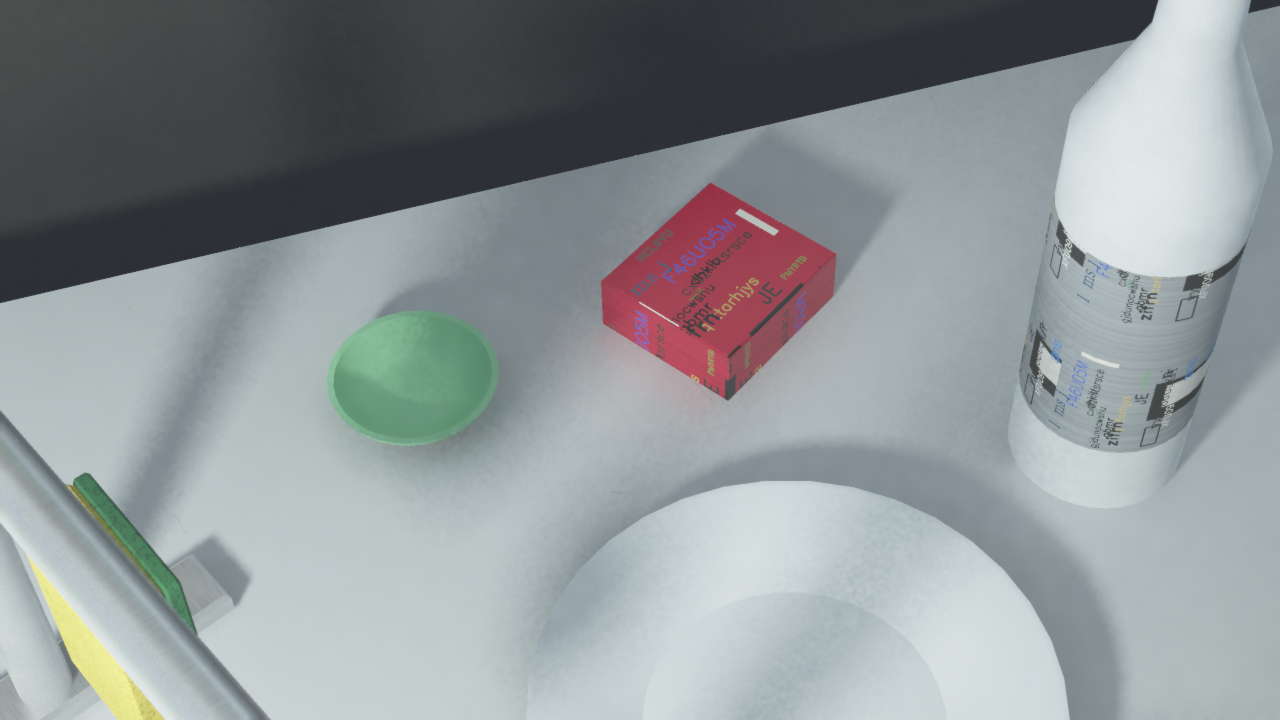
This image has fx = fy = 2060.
measured depth of the box at <718, 290>: 938 millimetres
the bowl at <412, 377> depth value: 943 millimetres
measured distance point <38, 532> to the box at <718, 290>: 407 millimetres
the bowl at <412, 377> / point <814, 716> distance: 249 millimetres
